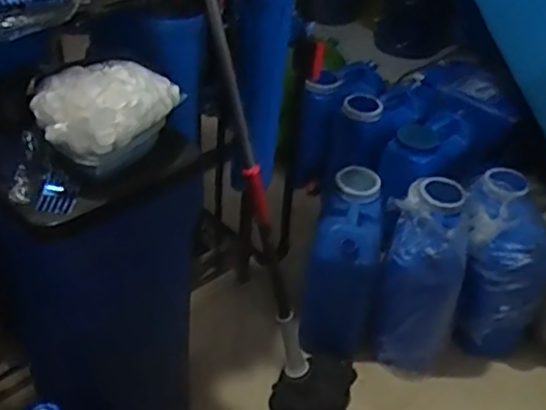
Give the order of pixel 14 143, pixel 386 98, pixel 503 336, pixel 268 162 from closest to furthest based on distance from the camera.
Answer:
pixel 14 143
pixel 268 162
pixel 503 336
pixel 386 98

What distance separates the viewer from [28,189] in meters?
1.008

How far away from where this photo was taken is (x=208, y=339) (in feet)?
5.938

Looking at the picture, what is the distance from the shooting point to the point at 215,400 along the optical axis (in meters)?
1.678

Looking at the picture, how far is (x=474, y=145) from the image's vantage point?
2103 mm

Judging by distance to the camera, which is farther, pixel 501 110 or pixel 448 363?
pixel 501 110

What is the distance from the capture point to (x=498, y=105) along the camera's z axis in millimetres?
2154

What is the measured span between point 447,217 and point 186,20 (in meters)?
0.860

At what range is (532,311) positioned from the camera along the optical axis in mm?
1629

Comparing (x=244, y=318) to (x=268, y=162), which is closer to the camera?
(x=268, y=162)

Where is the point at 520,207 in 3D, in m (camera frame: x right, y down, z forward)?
(0.605, 0.007, 1.627)

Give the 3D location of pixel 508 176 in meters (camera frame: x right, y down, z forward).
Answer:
(0.596, -0.071, 1.694)

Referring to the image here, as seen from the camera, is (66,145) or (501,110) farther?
(501,110)

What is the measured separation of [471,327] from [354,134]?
0.669 meters

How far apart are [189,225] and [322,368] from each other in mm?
513

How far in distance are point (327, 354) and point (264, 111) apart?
0.633 m

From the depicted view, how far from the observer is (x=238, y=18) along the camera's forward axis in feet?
4.196

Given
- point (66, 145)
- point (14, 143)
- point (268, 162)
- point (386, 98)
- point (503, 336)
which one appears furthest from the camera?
point (386, 98)

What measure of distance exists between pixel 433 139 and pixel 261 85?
724 mm

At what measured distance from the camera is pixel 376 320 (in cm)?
162.7

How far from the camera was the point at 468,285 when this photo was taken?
1.636 metres

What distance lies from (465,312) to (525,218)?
0.275 meters

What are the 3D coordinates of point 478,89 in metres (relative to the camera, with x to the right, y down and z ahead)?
(0.675, -0.377, 2.208)
